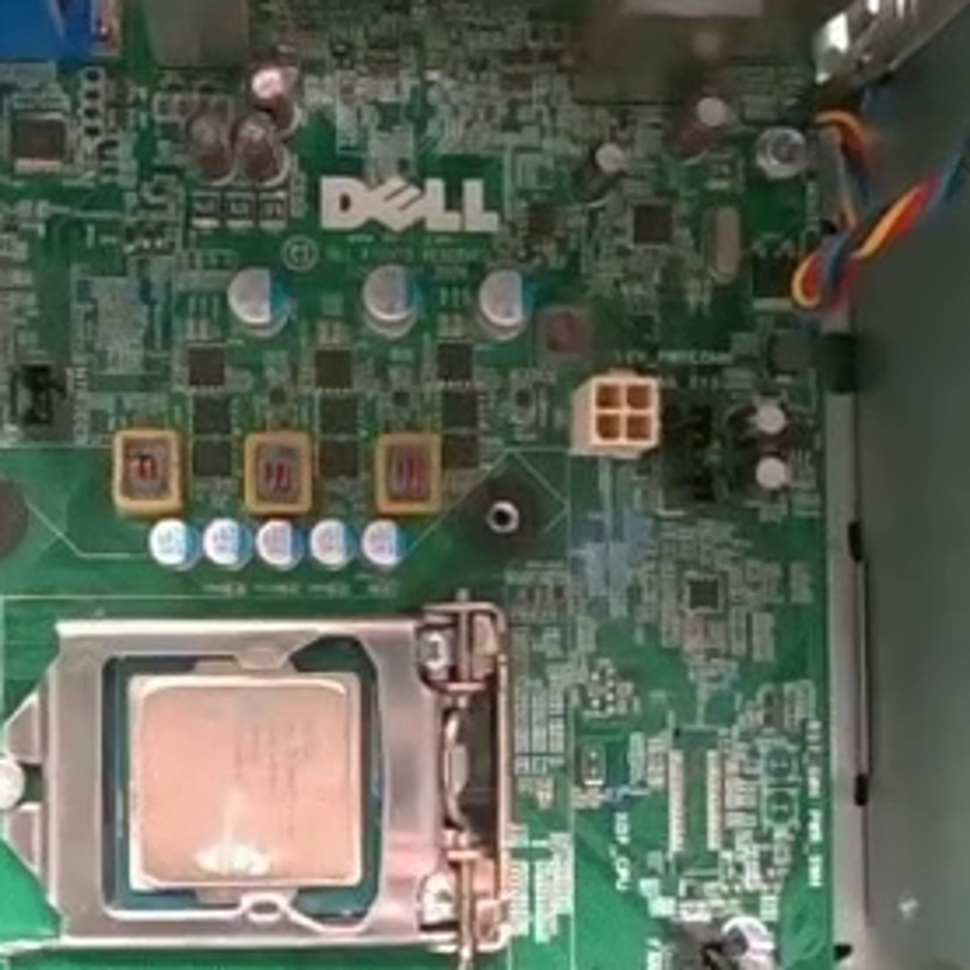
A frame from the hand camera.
Could you tell me the width of the small square silver-topped cpu at (243, 758)? Reply in plain English.
Close to 32 mm.
How far away does the small square silver-topped cpu at (243, 758) sit from the point where this was shot? Reply in plain English.
Looks like 192 mm.
